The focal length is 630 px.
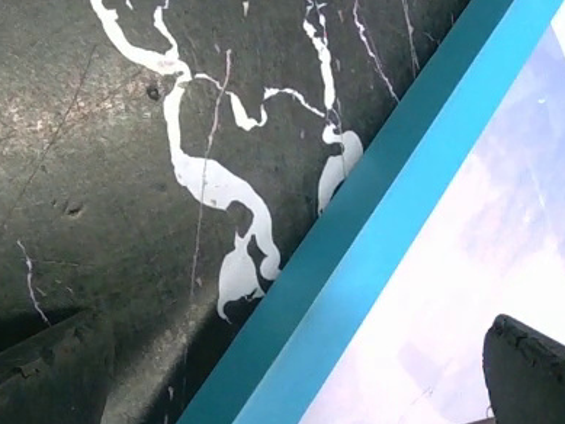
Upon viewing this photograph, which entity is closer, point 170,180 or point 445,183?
point 170,180

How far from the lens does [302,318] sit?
16.5cm

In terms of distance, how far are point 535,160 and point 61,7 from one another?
177mm

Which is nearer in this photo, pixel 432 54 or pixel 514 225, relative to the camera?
pixel 432 54

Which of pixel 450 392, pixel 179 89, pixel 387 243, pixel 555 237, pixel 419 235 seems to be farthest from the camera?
pixel 555 237

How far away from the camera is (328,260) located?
17.4 centimetres

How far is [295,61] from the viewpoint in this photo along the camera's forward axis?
18.0 centimetres

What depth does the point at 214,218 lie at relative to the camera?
16.8 cm

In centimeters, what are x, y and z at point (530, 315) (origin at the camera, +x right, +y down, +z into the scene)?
(10.2, 4.2, 25.1)

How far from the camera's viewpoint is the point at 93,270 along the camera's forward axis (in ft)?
0.49

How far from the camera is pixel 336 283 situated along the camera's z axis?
17.1 centimetres

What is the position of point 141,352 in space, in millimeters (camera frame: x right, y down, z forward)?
(-35, 35, 158)

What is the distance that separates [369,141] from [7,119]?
0.350 feet

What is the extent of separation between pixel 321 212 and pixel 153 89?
0.206ft

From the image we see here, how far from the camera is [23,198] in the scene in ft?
0.46

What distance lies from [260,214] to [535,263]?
0.429 ft

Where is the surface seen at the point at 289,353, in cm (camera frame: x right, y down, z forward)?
(0.2, 3.7, 16.3)

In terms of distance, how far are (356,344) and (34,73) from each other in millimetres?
117

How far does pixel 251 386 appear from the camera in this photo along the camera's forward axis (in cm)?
15.8

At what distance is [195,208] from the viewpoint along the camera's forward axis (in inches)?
6.47

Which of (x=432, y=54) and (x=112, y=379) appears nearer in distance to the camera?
(x=112, y=379)

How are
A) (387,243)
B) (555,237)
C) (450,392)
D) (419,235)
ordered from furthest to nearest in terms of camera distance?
(555,237) > (450,392) > (419,235) > (387,243)

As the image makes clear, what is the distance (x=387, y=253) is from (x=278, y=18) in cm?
7.3
